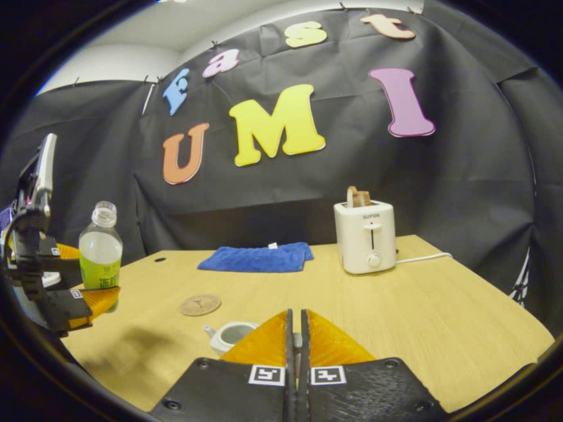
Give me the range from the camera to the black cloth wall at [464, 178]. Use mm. 513
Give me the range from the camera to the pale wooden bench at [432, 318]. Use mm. 207
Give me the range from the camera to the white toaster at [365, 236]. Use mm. 424
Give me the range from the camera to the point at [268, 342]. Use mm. 90
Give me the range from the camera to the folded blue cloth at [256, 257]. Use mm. 643
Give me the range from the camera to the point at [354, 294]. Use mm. 349
